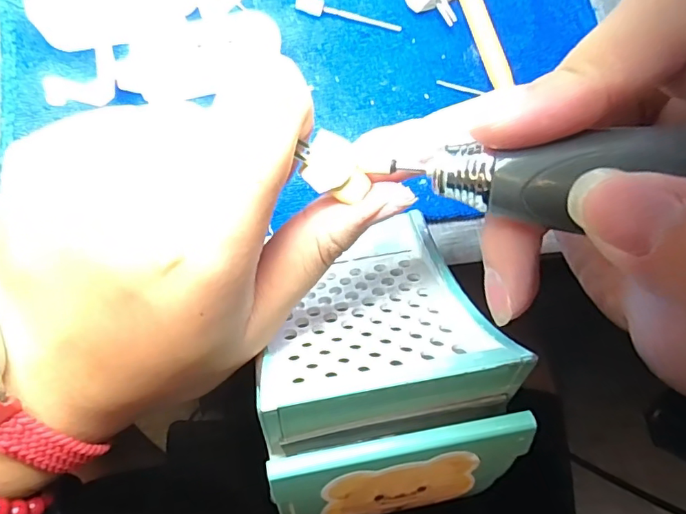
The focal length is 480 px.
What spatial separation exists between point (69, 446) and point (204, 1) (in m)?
0.18

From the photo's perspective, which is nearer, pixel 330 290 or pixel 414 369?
pixel 414 369

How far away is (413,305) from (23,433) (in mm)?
127

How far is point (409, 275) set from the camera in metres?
0.19

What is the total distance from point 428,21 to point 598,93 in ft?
0.48

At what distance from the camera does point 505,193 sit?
0.11 metres

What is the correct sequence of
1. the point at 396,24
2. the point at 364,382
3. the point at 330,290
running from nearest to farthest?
the point at 364,382
the point at 330,290
the point at 396,24

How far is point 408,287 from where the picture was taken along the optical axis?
18.2 cm

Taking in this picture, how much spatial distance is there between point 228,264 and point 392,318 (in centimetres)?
7.5

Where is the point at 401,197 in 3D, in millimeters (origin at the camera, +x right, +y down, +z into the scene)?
(15, -16, 130)

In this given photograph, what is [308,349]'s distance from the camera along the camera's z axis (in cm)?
15.7

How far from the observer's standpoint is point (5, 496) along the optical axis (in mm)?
138

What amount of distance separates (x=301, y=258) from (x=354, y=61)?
12.4 cm

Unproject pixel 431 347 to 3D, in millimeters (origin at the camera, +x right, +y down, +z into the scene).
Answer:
(26, 28, 156)

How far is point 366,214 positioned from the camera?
13.0cm

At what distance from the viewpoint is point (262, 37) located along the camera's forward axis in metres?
0.20

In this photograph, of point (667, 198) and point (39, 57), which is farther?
point (39, 57)

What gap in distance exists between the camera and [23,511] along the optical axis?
0.14 meters

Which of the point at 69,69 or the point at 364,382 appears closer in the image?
the point at 364,382

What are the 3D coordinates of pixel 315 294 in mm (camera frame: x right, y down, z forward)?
(-11, 14, 180)

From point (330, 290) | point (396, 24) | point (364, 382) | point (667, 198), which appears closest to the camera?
point (667, 198)

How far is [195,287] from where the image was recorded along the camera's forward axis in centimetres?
11.0
